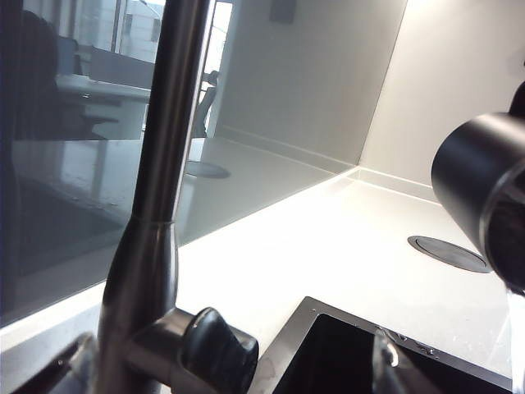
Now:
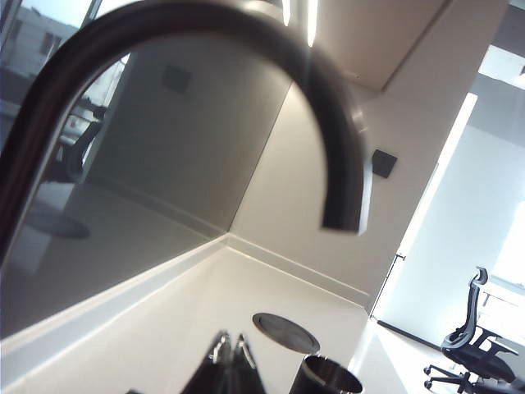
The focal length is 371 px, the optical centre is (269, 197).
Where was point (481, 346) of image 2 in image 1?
out of view
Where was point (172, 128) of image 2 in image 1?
[303, 29]
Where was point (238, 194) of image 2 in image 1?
[365, 123]
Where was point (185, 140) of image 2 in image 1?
[316, 47]
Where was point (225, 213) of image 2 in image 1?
[355, 144]
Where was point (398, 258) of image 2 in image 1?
out of view
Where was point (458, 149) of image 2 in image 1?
out of view
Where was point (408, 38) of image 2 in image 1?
out of view
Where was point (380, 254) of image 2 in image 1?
out of view
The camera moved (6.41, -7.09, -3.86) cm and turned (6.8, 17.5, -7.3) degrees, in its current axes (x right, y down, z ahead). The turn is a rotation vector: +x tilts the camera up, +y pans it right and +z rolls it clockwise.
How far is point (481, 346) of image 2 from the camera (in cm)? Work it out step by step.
Match in image 1: out of view, so can't triangulate
Depth ≈ 310.7 cm
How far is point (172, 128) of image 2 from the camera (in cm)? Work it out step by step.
Match in image 1: (303, 29)
Lens distortion: small
Without the rotation = (303, 29) rotated by (-6.8, -17.5, 7.3) degrees = (207, 77)
Shift in y = 77 - 128 = -51 px
Pixels from centre = 77 - 197 = -120 px
Depth = (focal length × move down - pixels from centre × move ahead) / shift = (371 × (-7.09) - (-120) × (-3.86)) / (-51) = (-2630.39 - 463.2) / (-51) = -3093.59 / (-51) = 60.7 cm
